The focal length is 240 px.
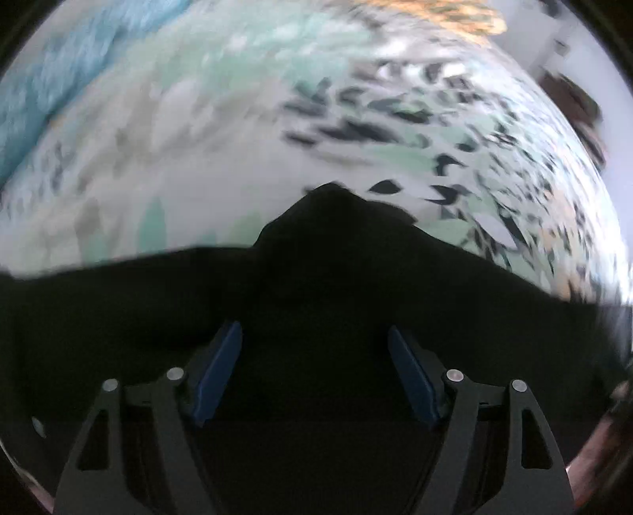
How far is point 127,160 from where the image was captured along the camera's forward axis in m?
0.152

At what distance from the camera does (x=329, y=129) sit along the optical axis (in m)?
0.184

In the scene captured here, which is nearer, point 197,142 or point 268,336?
point 268,336

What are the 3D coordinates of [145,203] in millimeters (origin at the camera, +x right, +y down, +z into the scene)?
(-119, -41, 140)

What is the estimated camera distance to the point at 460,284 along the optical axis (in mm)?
117

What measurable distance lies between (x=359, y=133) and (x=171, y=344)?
0.205m

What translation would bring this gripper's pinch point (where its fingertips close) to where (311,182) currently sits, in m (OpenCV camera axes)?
(-0.001, -0.088, 0.028)

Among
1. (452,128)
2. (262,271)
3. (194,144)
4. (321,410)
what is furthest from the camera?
(452,128)

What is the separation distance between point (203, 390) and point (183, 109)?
0.783ft

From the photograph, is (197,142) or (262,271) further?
(197,142)

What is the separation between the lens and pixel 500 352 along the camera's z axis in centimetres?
10.5

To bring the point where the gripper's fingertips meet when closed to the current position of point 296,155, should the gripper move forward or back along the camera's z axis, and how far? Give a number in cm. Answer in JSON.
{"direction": "forward", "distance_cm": 3.8}

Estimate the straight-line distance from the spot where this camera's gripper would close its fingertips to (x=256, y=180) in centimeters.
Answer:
10.0

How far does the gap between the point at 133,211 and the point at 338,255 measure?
0.146 meters

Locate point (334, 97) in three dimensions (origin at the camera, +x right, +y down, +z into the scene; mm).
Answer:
(21, -165, 203)

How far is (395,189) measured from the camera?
16.6 centimetres

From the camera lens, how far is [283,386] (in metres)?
0.096

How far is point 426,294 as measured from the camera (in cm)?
11.5

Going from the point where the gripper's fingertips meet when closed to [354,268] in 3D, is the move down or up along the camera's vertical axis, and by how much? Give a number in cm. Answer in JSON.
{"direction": "up", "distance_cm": 3.1}

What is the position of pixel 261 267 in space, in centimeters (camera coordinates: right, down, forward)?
(-2.5, 0.3, 11.4)

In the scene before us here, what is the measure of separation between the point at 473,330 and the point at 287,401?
104mm

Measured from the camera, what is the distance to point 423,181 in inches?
6.82

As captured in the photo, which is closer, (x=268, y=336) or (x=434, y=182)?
(x=268, y=336)

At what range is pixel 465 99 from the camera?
244mm

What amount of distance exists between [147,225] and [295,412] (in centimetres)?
14.3

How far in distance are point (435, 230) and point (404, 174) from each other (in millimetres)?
52

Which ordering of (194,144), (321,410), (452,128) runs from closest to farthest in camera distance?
1. (321,410)
2. (194,144)
3. (452,128)
